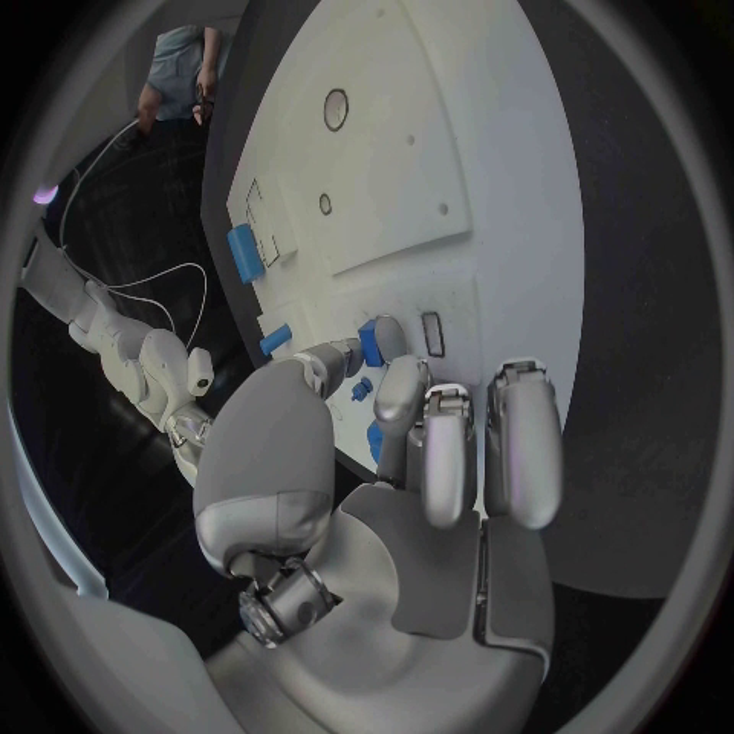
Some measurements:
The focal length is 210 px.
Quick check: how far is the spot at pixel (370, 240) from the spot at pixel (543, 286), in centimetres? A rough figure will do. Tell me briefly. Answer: ~10 cm
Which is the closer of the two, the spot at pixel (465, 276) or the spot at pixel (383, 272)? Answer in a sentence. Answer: I'd say the spot at pixel (465, 276).
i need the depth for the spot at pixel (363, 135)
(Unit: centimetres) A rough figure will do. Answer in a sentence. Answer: That's 9 cm.
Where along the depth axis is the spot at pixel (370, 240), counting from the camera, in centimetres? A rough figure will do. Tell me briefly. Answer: Roughly 12 cm.
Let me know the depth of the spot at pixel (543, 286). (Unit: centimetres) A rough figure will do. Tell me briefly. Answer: About 7 cm.
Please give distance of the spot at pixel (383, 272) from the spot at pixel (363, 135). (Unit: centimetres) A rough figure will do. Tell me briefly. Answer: Around 7 cm.
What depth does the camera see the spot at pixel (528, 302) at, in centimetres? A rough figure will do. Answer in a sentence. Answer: The spot at pixel (528, 302) sits about 8 cm away.
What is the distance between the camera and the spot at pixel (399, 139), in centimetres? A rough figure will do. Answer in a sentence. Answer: I'd estimate 8 cm.
